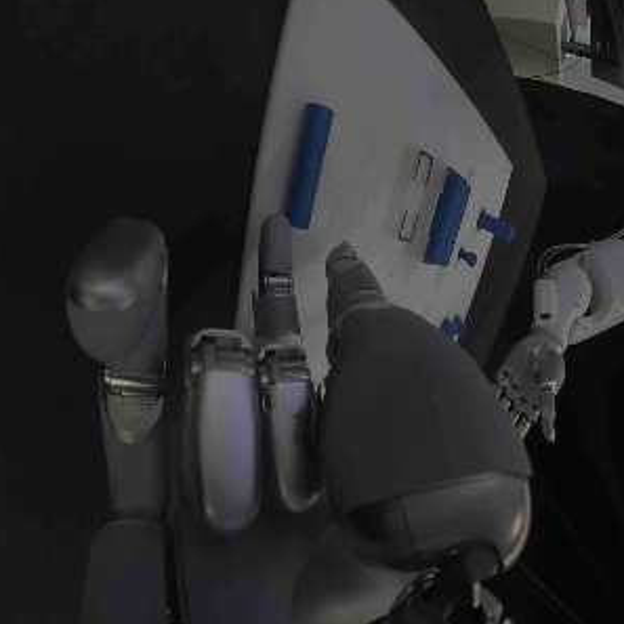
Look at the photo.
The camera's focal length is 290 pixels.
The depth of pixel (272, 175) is 0.135 metres.
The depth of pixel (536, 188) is 0.483 metres.
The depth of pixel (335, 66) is 0.130 metres.
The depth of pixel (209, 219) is 0.128 metres.
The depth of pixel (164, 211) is 0.114 metres.
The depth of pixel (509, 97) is 0.269 metres.
